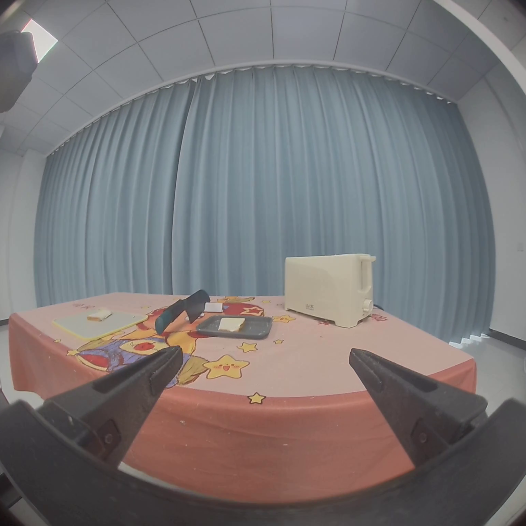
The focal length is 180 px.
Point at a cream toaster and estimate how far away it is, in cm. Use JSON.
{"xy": [327, 287], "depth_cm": 39.7}
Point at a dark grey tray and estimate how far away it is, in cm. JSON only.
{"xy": [257, 327], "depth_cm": 37.3}
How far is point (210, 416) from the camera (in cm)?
15.4
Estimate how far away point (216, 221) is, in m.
1.29
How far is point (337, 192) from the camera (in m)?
1.21
